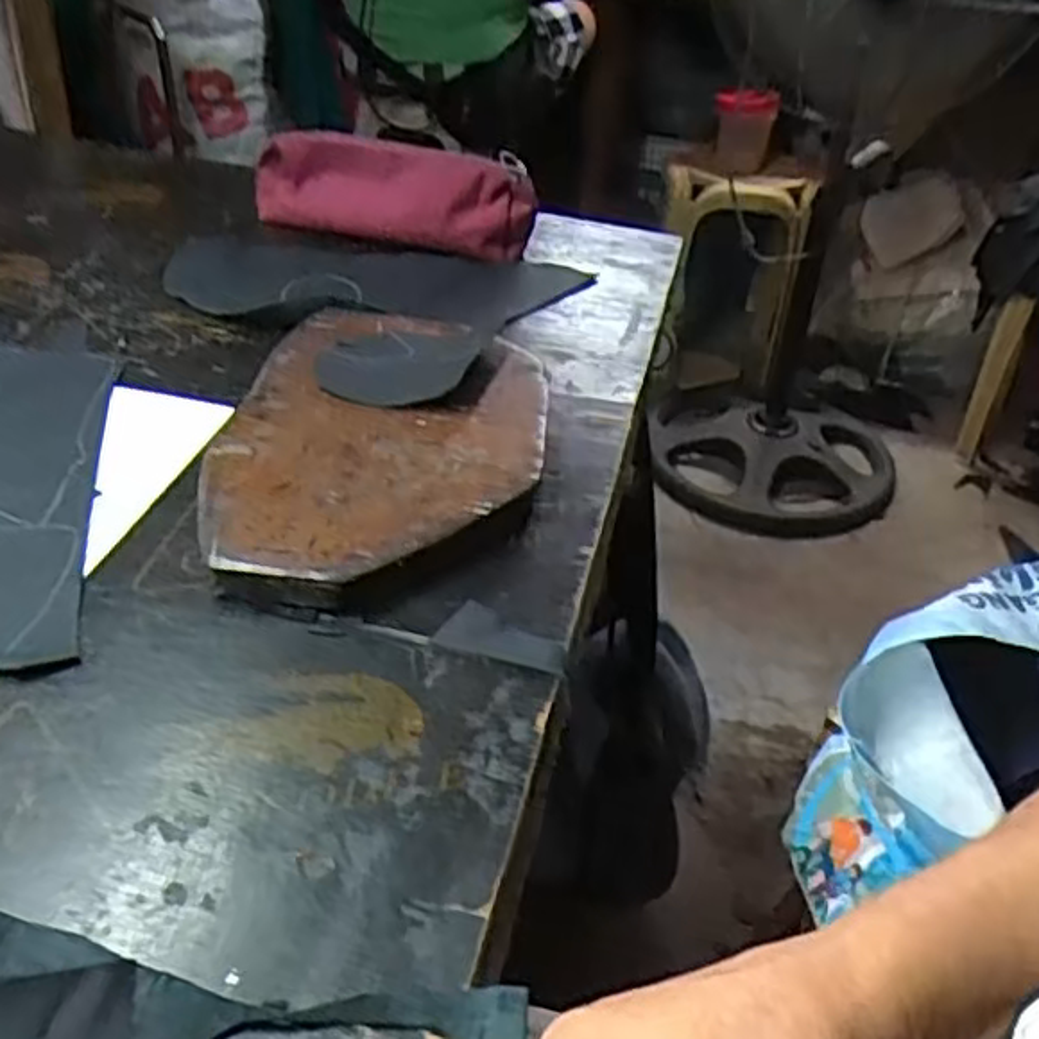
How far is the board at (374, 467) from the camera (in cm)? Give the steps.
Edge pixels: (201, 461), (544, 458)
Actual size ≈ 19.6 cm
Apparent size = √((544 − 201)² + (461 − 458)²) = 343 px
Focal length ≈ 1020 px
Distance from the camera = focal length × actual size ÷ apparent size = 1020 × 19.6 ÷ 343 = 58.3 cm
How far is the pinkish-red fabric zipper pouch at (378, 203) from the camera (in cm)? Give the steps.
Edge pixels: (256, 175), (536, 214)
Actual size ≈ 23.1 cm
Apparent size = √((536 − 256)² + (214 − 175)²) = 283 px
Distance from the camera = focal length × actual size ÷ apparent size = 1020 × 23.1 ÷ 283 = 83.3 cm
